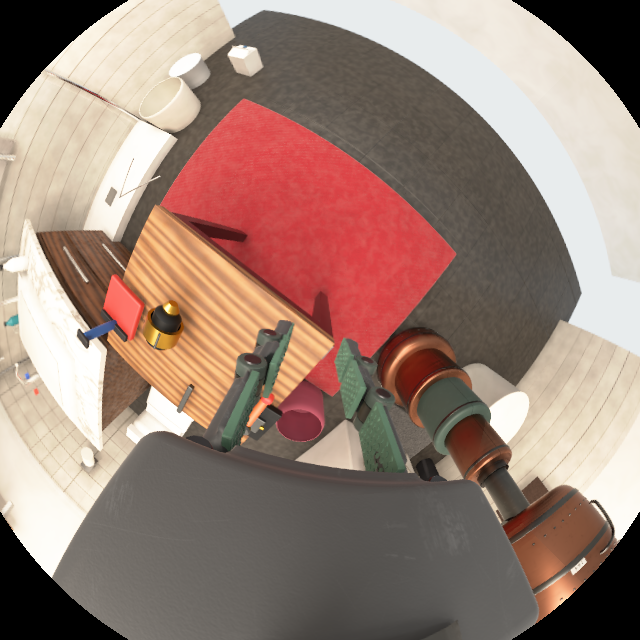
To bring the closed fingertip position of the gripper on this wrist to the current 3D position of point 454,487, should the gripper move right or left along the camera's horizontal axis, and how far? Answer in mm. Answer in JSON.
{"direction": "right", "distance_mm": 40}

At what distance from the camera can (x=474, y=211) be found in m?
1.127

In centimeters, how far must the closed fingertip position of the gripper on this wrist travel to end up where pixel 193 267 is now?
45.7

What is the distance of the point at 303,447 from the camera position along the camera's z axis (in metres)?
1.641

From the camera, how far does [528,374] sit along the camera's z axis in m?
1.437

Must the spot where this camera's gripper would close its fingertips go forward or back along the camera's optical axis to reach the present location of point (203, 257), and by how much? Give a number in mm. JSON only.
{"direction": "forward", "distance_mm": 301}

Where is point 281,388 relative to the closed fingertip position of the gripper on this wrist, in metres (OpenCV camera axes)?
(-0.096, 0.153, 0.392)

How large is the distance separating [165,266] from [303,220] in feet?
2.803

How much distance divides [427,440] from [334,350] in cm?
122.8

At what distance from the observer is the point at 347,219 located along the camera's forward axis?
3.781 ft

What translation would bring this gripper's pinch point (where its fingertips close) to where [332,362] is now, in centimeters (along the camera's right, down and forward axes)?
(8.2, 24.0, 121.9)

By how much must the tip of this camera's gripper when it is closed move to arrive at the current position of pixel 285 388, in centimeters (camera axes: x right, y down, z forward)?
(-8.6, 15.2, 39.2)

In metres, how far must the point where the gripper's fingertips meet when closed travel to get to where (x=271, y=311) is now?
0.355

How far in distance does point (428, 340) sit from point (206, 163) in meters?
1.722

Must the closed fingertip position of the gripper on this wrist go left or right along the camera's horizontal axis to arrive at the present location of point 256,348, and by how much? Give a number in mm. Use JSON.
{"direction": "left", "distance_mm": 36}

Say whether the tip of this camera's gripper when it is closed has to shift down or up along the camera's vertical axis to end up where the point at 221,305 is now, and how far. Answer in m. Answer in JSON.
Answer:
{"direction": "up", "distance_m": 0.060}

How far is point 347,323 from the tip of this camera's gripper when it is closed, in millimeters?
1160

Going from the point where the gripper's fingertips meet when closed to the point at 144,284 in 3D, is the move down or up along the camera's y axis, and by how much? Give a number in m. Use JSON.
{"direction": "up", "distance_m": 0.124}

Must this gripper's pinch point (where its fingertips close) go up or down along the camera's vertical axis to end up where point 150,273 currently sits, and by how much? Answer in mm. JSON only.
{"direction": "up", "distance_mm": 151}

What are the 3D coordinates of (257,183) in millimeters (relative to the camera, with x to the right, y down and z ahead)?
(-359, -783, 1092)
